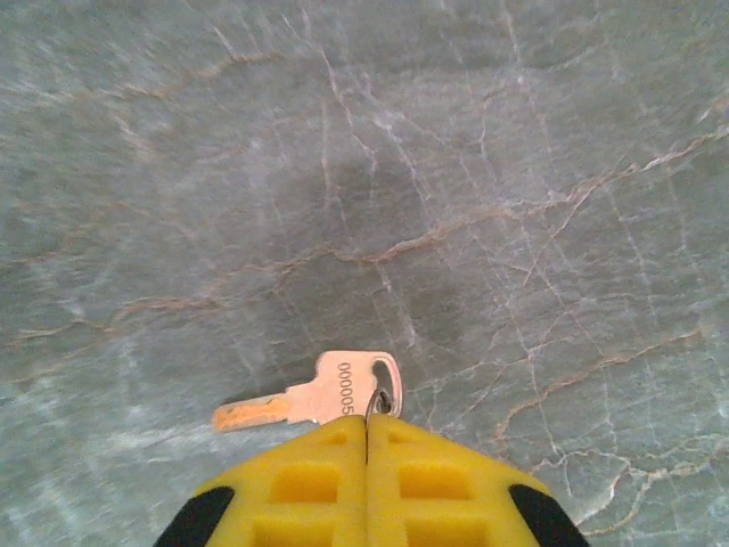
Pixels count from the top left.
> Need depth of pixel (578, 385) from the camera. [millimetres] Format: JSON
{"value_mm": 123}
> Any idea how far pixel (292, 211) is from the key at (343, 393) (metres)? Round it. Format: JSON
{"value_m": 0.05}
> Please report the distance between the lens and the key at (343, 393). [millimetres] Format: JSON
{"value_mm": 120}
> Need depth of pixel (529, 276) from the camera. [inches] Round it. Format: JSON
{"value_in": 5}
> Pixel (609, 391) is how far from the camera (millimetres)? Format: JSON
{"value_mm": 123}
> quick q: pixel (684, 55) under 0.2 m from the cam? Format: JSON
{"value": true}
